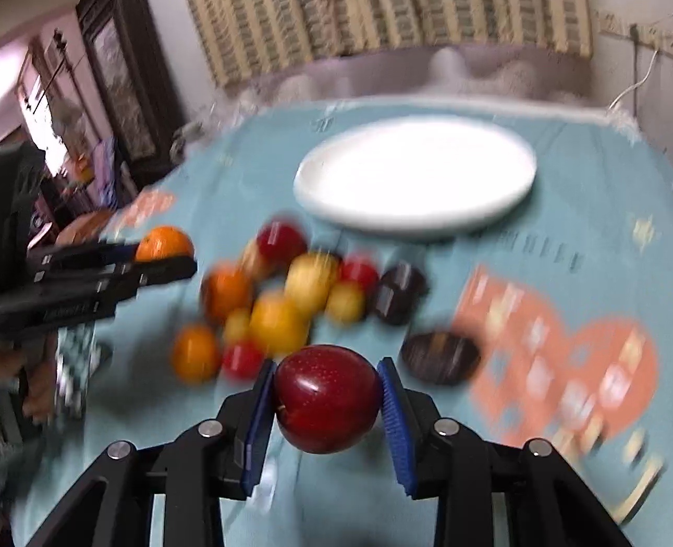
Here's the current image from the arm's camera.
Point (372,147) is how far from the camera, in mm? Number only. 401
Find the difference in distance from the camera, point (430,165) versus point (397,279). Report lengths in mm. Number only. 141
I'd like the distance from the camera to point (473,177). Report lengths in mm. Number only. 311
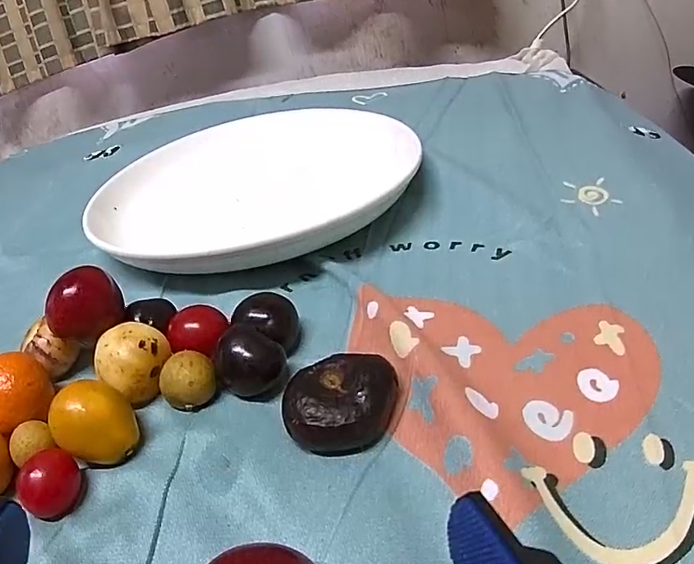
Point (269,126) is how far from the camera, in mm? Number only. 459
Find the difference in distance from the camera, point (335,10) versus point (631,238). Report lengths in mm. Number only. 755
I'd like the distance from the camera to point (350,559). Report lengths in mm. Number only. 148
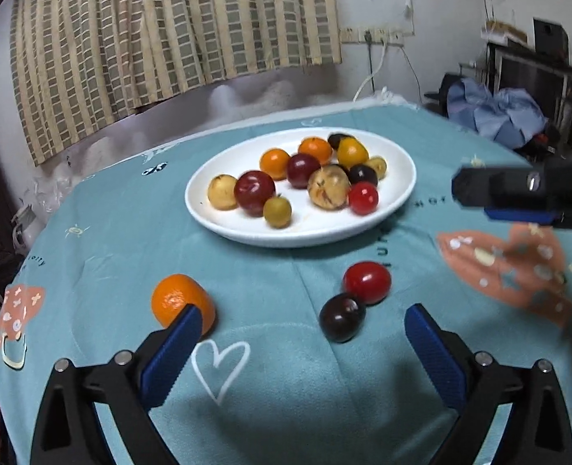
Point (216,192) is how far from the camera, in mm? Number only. 249
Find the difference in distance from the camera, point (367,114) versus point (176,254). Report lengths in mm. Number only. 233
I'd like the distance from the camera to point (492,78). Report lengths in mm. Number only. 854
